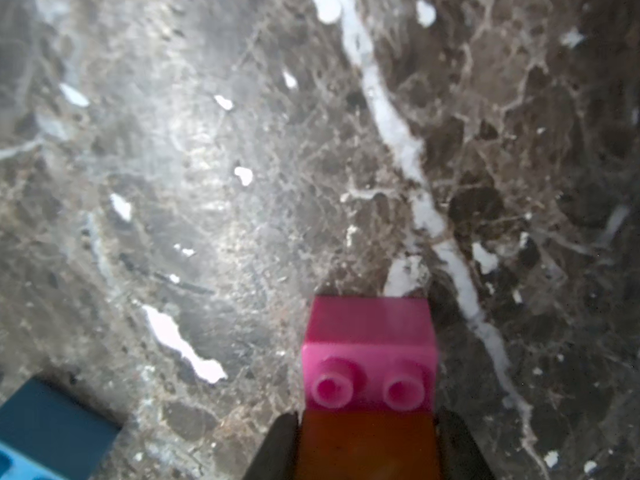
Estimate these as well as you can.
Depth-wise, the pink brick near (370, 346) or the surface at (469, 344): which comes first?
A. the surface at (469, 344)
B. the pink brick near (370, 346)
B

Depth-wise, which is further back, the orange brick near (367, 455) or the surface at (251, 415)?
A. the surface at (251, 415)
B. the orange brick near (367, 455)
A

Check: the surface at (413, 43) nearer than 10 centimetres to camera?
A. No
B. Yes
B

Please report the distance between the lens and the surface at (273, 457).
A. 8.2 centimetres
B. 4.5 centimetres
A

If I'm looking through this camera, how far away is the surface at (607, 218)?
A. 4.2 centimetres
B. 8.9 centimetres
C. 19.1 centimetres
D. 1.9 centimetres
B

what's the real distance the surface at (273, 457) to the pink brick near (370, 346)
A. 12.1 centimetres
B. 4.5 centimetres
C. 7.4 centimetres
D. 2.8 centimetres
D

What's the distance to the surface at (474, 246) from the camera position?
A. 17.9 centimetres
B. 9.7 centimetres
B

Please tell me the depth of the surface at (396, 34) as seen from the camera.
A. 7.9 centimetres
B. 11.1 centimetres
A

